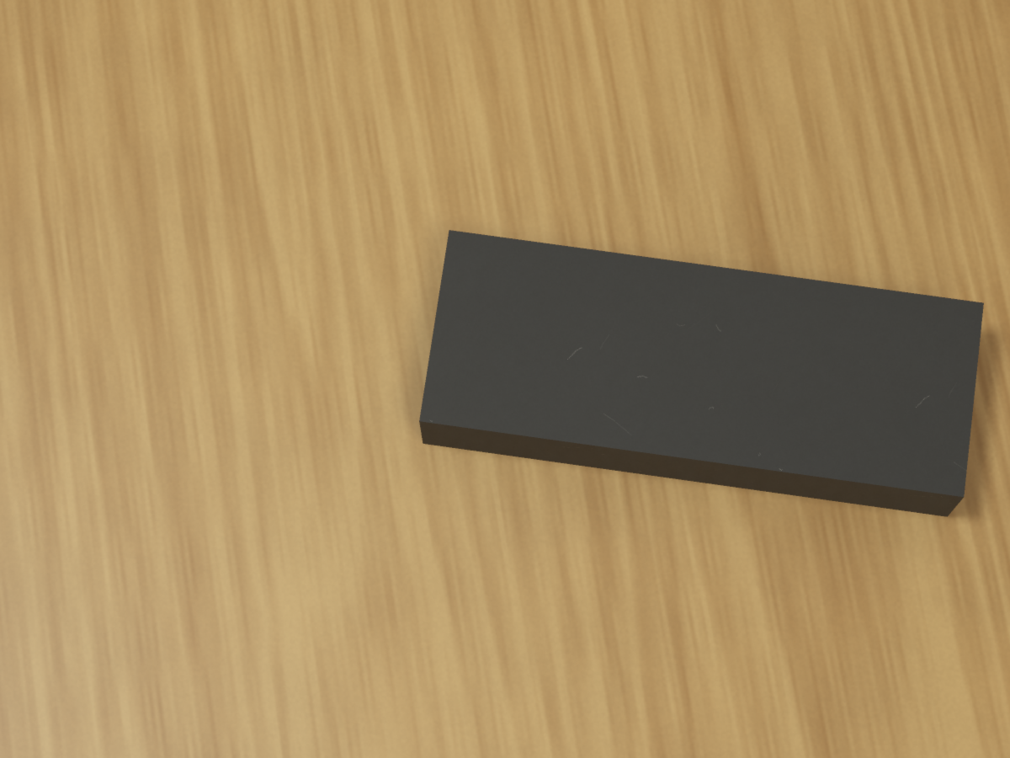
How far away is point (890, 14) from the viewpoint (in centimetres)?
47.5

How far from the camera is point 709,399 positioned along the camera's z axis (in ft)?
1.441

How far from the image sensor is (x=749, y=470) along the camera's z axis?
1.440ft

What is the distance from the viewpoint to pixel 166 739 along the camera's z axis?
1.454 feet

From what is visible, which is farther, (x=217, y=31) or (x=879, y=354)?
(x=217, y=31)

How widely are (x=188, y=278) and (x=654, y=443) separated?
3.58 inches

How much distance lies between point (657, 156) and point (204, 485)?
10.1cm

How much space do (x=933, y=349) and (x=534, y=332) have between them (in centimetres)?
6.8

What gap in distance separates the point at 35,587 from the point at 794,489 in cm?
13.3

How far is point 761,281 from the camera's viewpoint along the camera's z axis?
0.444 metres

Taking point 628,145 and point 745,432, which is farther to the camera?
point 628,145

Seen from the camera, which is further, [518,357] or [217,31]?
[217,31]

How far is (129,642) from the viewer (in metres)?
0.447

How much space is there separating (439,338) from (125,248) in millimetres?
64

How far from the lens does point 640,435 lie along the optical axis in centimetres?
43.8

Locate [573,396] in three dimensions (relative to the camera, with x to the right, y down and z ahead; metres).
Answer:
(0.012, 0.003, 0.440)

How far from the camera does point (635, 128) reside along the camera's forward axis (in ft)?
1.541

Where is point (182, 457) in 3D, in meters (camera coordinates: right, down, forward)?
(-0.057, 0.014, 0.455)

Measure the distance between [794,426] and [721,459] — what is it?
1.4 cm

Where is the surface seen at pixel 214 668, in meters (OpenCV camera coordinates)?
(-0.050, 0.050, 0.446)

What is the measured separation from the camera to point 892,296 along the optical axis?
444 millimetres
